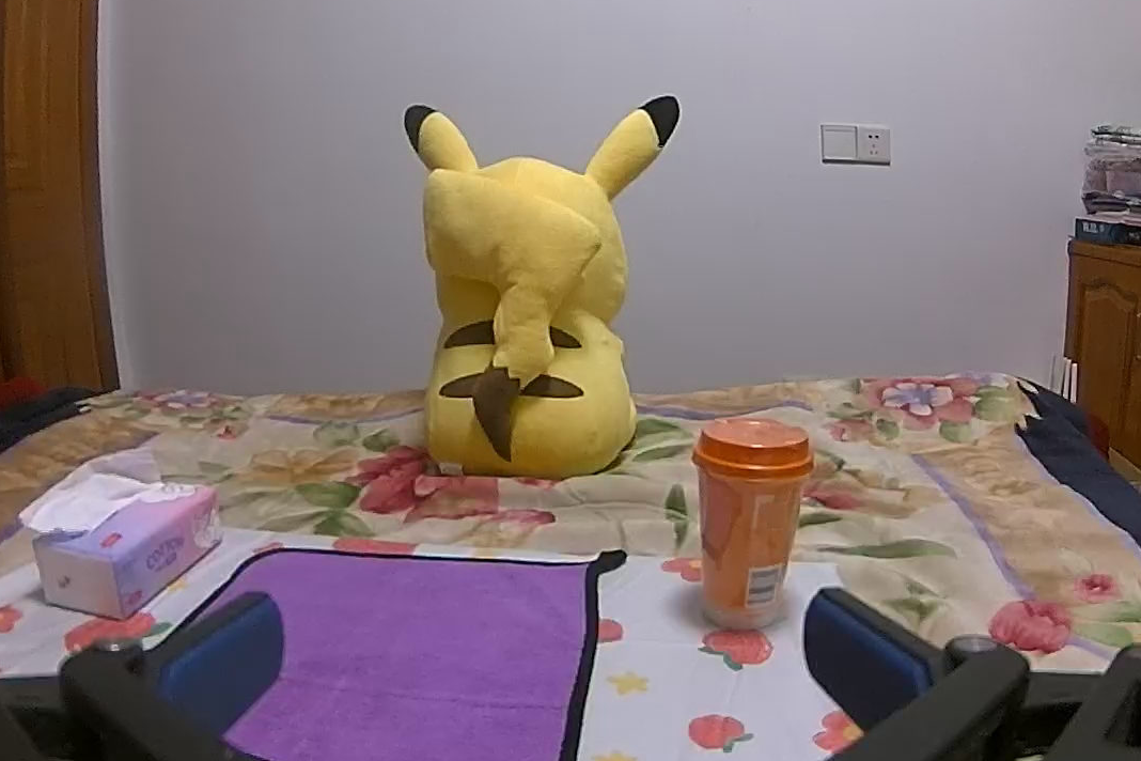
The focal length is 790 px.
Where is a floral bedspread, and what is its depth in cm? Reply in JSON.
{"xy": [938, 518], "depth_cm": 70.9}
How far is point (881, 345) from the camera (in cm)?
180.2
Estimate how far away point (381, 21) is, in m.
1.73
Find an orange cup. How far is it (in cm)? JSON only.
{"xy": [754, 465], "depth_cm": 49.0}
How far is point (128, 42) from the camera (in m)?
1.80
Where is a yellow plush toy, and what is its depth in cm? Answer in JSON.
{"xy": [529, 392], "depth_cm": 84.2}
